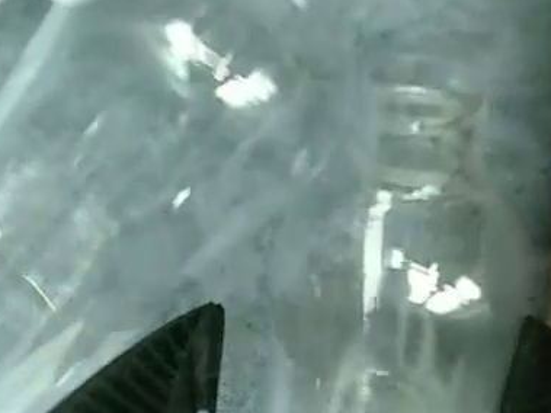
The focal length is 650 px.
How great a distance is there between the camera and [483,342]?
0.14 m

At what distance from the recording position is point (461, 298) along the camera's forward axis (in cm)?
13.3

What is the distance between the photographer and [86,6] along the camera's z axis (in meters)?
0.11

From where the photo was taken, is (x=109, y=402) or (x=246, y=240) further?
(x=246, y=240)

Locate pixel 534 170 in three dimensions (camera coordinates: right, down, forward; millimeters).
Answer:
(46, -6, 116)

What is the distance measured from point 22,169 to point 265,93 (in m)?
0.05

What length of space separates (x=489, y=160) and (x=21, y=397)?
12.4 centimetres

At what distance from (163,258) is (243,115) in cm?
3.7

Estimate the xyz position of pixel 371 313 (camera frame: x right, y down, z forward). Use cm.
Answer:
(2.0, 2.2, 13.7)

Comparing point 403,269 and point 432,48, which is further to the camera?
point 403,269

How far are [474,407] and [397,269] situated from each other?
0.140ft

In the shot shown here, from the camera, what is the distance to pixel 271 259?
13.3 cm

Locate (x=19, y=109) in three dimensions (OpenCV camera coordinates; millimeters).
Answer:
(-47, -18, 121)

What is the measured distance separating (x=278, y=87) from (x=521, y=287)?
0.06 meters

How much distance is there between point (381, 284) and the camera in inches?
5.24

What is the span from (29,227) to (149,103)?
0.130ft

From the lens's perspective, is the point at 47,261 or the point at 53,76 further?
the point at 47,261

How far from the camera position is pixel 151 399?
10.1cm

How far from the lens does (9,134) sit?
0.12 meters

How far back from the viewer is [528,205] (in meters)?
0.12

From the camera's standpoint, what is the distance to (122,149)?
0.12m
